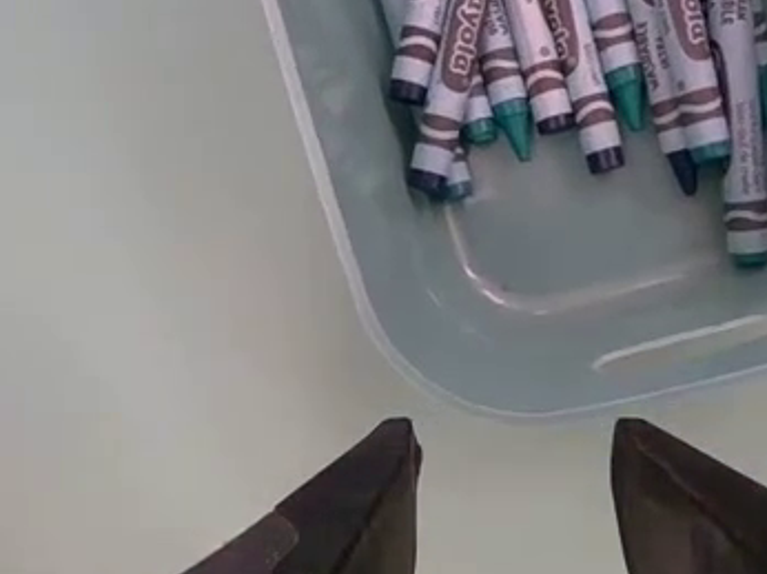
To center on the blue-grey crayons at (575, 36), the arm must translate right.
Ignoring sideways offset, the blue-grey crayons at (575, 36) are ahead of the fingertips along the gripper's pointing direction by 7.0 centimeters.
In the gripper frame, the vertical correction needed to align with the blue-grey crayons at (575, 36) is 6.2 centimeters up.
